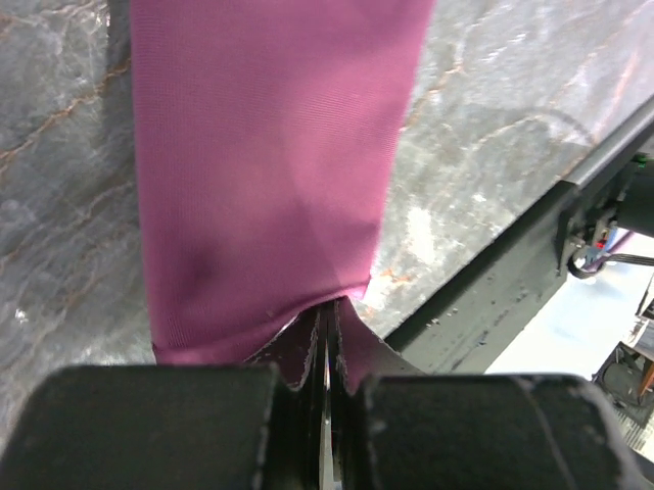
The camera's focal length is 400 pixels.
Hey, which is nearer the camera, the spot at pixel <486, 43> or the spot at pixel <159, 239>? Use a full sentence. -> Looking at the spot at pixel <486, 43> and the spot at pixel <159, 239>, the camera sits closer to the spot at pixel <159, 239>.
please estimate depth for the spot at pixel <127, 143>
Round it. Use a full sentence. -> The spot at pixel <127, 143> lies at roughly 0.10m from the camera.
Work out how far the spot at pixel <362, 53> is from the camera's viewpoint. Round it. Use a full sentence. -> The depth at the spot at pixel <362, 53> is 0.12m.
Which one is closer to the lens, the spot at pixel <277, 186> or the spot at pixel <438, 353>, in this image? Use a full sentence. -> The nearer to the camera, of the spot at pixel <277, 186> and the spot at pixel <438, 353>, is the spot at pixel <277, 186>.
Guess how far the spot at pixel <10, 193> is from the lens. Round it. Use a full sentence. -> From the lens, the spot at pixel <10, 193> is about 0.09m away.
